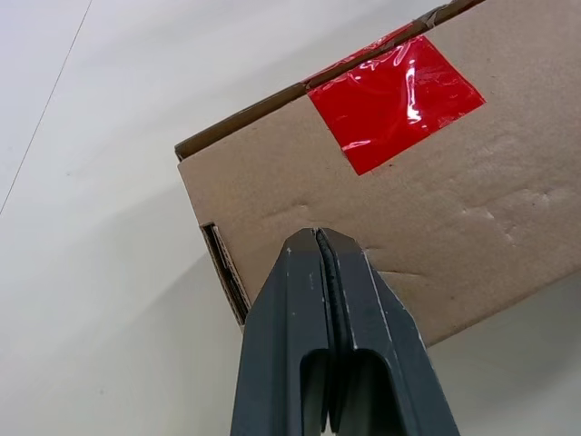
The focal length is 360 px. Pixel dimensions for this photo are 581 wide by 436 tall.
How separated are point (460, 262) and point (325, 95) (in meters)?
0.066

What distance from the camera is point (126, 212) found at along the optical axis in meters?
0.180

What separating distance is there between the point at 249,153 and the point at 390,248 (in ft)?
0.171

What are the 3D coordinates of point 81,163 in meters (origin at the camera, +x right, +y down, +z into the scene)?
(-0.118, -0.031, 0.202)

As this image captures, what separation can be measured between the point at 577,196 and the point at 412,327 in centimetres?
6.6

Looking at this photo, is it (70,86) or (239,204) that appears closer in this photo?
(239,204)

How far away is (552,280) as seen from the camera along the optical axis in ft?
0.279

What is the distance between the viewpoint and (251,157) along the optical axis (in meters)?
0.114

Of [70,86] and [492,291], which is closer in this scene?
[492,291]

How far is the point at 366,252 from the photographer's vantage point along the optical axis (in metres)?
0.100

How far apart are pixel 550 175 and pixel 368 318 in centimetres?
7.2

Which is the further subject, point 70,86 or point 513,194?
point 70,86

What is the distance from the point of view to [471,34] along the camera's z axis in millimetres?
114

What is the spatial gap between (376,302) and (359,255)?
0.050 ft

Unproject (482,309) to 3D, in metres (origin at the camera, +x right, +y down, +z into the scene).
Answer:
(0.048, 0.023, 0.088)

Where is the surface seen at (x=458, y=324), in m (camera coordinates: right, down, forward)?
(0.042, 0.027, 0.089)

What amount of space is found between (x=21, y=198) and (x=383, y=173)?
20.7 centimetres

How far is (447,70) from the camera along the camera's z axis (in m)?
0.112

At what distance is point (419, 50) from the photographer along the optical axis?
116mm

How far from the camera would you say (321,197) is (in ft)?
0.349

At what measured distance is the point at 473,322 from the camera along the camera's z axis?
8.9 cm
